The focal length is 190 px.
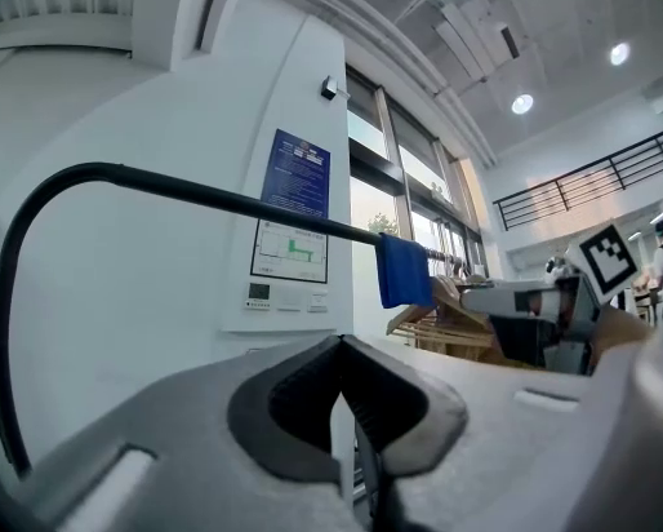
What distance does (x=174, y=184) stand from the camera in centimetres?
17.6

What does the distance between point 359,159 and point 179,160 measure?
4.350 ft

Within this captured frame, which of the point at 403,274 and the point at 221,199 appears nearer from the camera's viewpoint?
the point at 221,199

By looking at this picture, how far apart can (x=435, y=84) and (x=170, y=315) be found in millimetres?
4358

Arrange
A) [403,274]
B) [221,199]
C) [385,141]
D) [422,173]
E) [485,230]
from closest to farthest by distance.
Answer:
[221,199] → [403,274] → [385,141] → [422,173] → [485,230]

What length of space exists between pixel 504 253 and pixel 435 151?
2866mm

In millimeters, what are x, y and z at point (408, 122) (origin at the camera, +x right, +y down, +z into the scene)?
(1318, -2470, 2675)

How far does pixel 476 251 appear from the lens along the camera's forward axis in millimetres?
3237

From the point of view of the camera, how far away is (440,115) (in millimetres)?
2716

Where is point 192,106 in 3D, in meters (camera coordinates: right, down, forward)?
(-0.592, -0.641, 0.557)

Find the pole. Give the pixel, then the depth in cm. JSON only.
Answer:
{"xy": [176, 187], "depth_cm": 17.8}

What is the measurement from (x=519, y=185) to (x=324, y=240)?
5.536m

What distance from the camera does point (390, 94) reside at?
2402 mm

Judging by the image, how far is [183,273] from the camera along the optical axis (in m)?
0.518

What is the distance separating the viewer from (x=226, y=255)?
23.33 inches

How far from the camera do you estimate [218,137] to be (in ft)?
2.018

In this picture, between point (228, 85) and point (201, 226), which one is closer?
point (201, 226)

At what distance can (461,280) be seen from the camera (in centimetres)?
46.5
